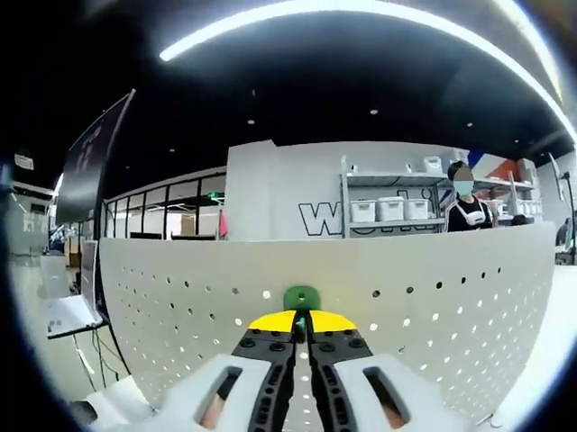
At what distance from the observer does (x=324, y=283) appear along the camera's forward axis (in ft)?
0.394

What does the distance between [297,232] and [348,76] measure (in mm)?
2091

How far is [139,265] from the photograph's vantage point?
0.498 ft

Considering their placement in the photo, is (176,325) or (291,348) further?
(176,325)

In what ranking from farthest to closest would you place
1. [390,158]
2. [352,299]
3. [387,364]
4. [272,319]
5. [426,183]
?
1. [390,158]
2. [426,183]
3. [352,299]
4. [272,319]
5. [387,364]

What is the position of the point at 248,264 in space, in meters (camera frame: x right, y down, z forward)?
(-0.036, 0.030, 0.129)

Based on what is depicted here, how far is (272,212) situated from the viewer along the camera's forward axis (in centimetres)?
266.9

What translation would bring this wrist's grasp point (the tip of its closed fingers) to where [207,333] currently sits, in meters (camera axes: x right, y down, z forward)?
(-0.091, 0.043, 0.004)

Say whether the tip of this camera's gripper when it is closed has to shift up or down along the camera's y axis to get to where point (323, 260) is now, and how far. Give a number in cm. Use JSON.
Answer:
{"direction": "up", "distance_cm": 3.0}

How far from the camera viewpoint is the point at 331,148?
2699 mm

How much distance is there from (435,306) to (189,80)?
2515mm

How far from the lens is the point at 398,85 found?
1.563 meters

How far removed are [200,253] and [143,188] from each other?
5.074m

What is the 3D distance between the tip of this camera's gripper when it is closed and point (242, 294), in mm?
53

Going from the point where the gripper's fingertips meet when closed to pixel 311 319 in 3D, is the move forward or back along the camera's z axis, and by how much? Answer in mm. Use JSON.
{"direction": "back", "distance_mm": 32}

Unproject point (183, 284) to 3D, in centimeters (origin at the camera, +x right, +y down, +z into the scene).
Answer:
(-10.2, 5.6, 13.9)

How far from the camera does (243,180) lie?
2663mm

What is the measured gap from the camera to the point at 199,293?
0.135 m

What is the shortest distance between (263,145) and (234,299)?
290.0 centimetres

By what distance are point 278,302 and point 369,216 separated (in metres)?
1.992

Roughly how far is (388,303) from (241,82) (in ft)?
7.701

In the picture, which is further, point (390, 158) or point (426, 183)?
point (390, 158)

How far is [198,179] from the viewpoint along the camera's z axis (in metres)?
3.442

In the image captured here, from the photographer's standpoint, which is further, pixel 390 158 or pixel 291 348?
pixel 390 158

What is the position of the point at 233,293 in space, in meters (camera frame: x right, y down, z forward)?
(-0.050, 0.055, 0.130)

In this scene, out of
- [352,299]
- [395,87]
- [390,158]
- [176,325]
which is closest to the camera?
[352,299]

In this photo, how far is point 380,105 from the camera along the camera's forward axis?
1.951 metres
